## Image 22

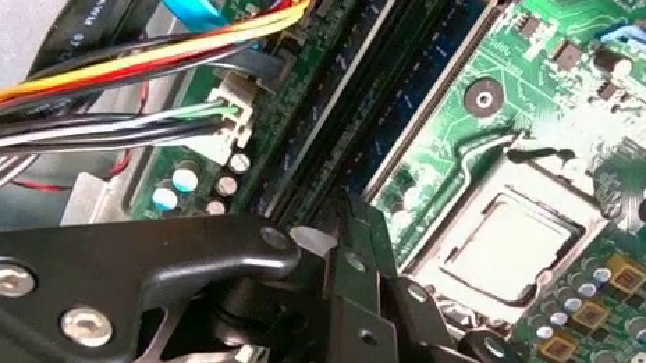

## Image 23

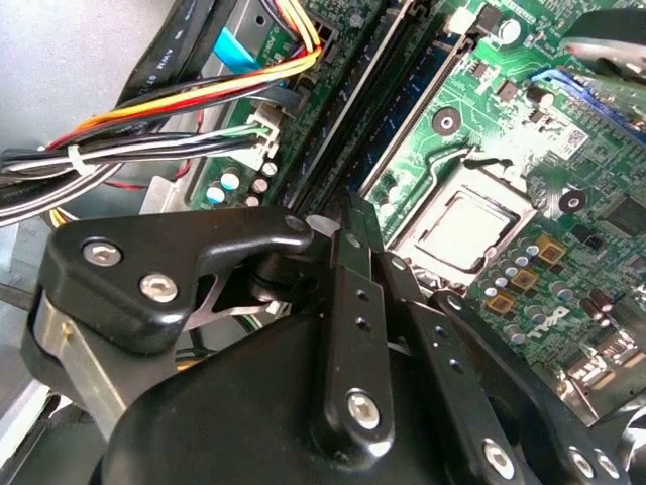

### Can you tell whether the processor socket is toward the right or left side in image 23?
right

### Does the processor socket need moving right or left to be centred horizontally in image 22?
left

